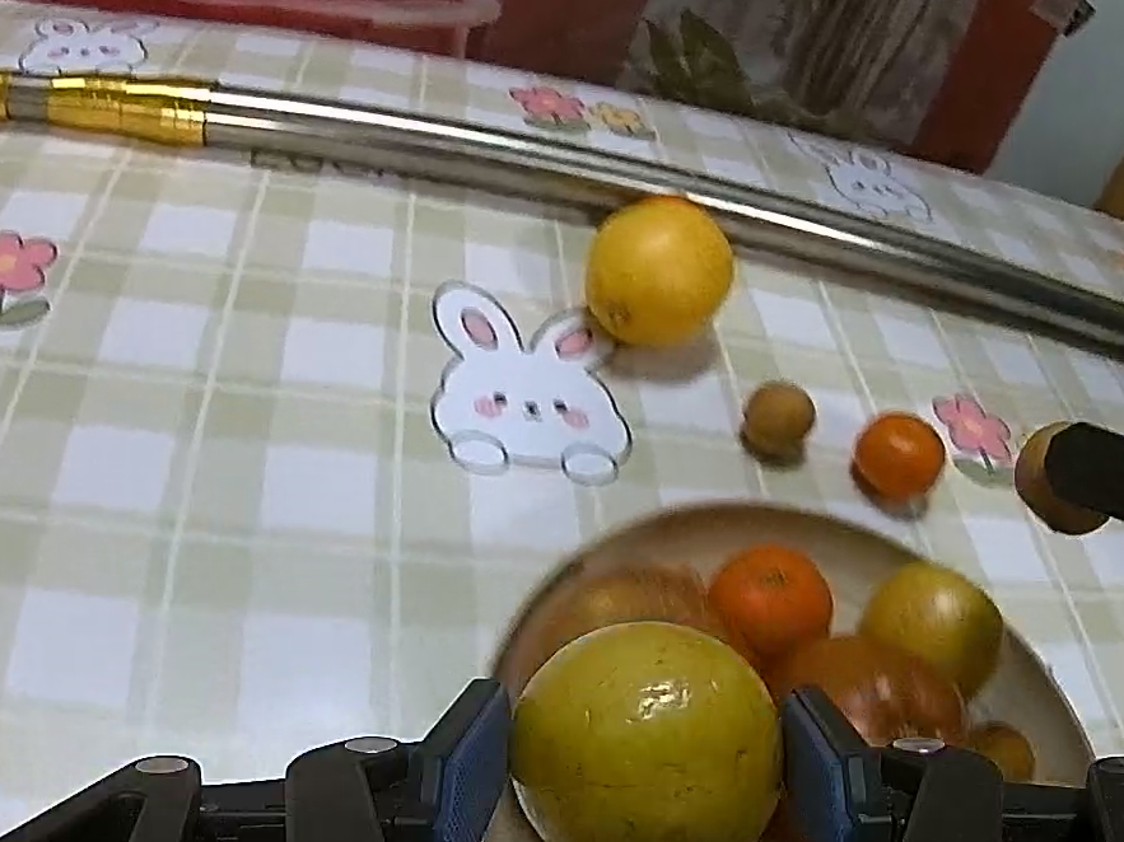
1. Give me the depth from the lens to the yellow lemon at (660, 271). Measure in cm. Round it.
About 34 cm
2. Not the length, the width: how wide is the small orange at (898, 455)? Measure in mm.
About 34 mm
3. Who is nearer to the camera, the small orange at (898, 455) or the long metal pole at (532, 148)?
The small orange
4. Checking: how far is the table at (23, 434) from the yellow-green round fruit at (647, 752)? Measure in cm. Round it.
About 24 cm
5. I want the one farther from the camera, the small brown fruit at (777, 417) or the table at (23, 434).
The small brown fruit
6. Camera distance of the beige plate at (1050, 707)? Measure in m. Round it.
About 0.28 m
